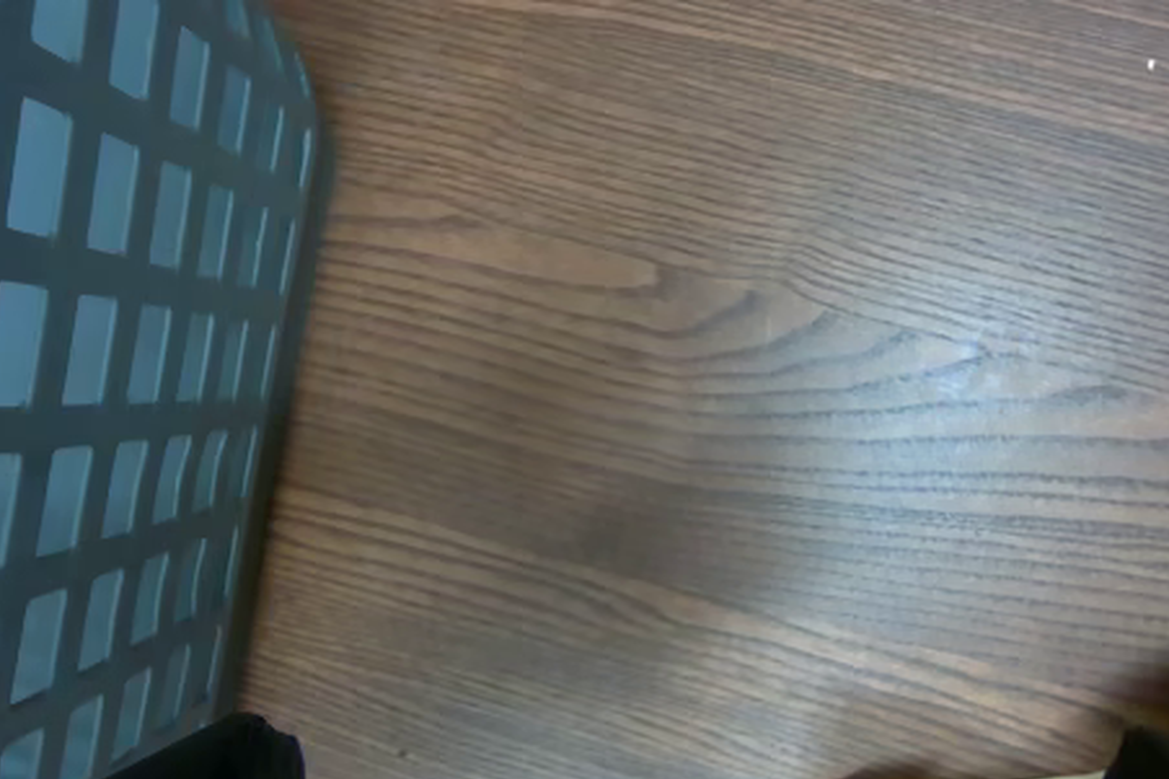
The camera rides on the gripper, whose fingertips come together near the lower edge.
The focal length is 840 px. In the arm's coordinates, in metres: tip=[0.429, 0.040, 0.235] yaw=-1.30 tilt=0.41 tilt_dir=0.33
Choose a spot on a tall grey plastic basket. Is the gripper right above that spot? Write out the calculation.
Tall grey plastic basket: pixel (94, 164)
Going straight down, the gripper lands at: (705, 524)
Error right in the picture ~ -0.139 m
Error up in the picture ~ 0.097 m
Picture right, in the arm's axes = (cos(yaw), sin(yaw)) = (cos(-1.30), sin(-1.30)) = (0.267, -0.964)
Picture up, in the arm's axes = (-sin(yaw), cos(yaw)) = (0.964, 0.267)
Move = error right * picture right + error up * picture up = -0.139 * (0.267, -0.964) + 0.097 * (0.964, 0.267) = (0.056, 0.160) m
Target = tip + move = (0.429, 0.040) + (0.056, 0.160) = (0.485, 0.200) m
Length of the move = sqrt(0.056**2 + 0.160**2) = 0.170 m
Lined up (within 0.02 m)? 0.170 >= 0.02, so no
